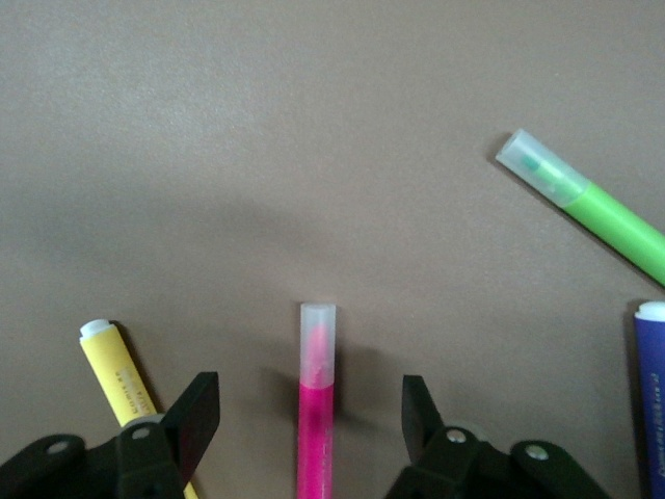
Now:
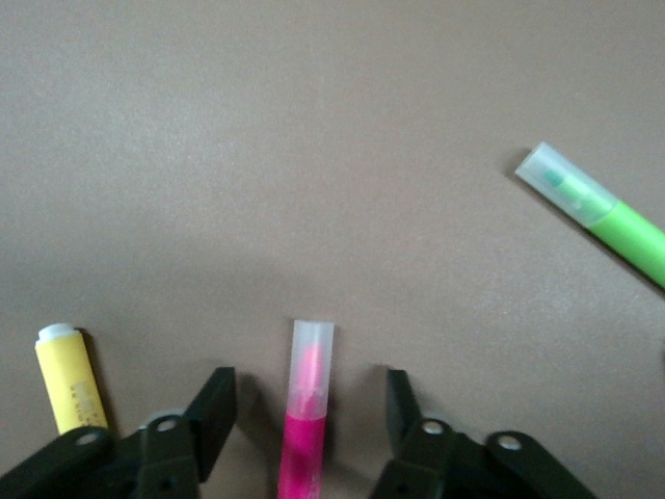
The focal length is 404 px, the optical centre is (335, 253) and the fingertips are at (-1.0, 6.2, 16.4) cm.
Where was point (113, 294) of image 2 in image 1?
[138, 289]
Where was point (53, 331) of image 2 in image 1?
[92, 327]
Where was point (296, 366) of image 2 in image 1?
[305, 344]
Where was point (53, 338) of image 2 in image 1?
[93, 334]
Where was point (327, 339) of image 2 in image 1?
[331, 320]
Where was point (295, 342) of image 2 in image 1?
[303, 324]
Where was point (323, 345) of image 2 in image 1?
[327, 326]
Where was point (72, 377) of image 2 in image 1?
[115, 365]
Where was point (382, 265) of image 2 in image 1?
[376, 250]
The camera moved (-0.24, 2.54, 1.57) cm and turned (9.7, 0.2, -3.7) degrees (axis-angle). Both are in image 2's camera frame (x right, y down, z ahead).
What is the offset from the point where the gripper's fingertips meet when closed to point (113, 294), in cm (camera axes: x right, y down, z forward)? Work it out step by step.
In image 1: (138, 289)
Lens distortion: small
Without the rotation = (138, 289) rotated by (-9.7, -0.2, 3.7) degrees = (127, 346)
Shift in y = 346 − 294 = 52 px
Pixels from centre = 346 − 253 = 93 px
Depth = (focal length × move down − pixels from centre × move ahead) / shift = (404 × 2.54 − 93 × 1.57) / 52 = (1026.16 − 146.01) / 52 = 880.15 / 52 = 16.9 cm
Right of the camera = (x − centre x) × depth / focal length = (113 − 335) × 16.9 / 404 = -9.3 cm
Down from the camera = (y − centre y) × depth / focal length = (294 − 253) × 16.9 / 404 = 1.7 cm
From the fingertips = (right, down, depth) − fingertips = (-9.3, 1.7, 16.9) − (-1.0, 6.2, 16.4) = (-8.3, -4.5, 0.5) cm
Between the fingers? no
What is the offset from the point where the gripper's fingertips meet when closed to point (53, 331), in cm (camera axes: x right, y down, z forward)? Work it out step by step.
In image 1: (92, 327)
Lens distortion: small
Without the rotation = (92, 327) rotated by (-9.7, -0.2, 3.7) degrees = (73, 384)
Shift in y = 384 − 331 = 53 px
Pixels from centre = 384 − 253 = 131 px
Depth = (focal length × move down − pixels from centre × move ahead) / shift = (404 × 2.54 − 131 × 1.57) / 53 = (1026.16 − 205.67) / 53 = 820.49 / 53 = 15.5 cm
Right of the camera ≈ -11.0 cm
Down from the camera ≈ 3.0 cm
From the fingertips = (right, down, depth) − fingertips = (-11.0, 3.0, 15.5) − (-1.0, 6.2, 16.4) = (-10.0, -3.2, -0.9) cm
Between the fingers? no
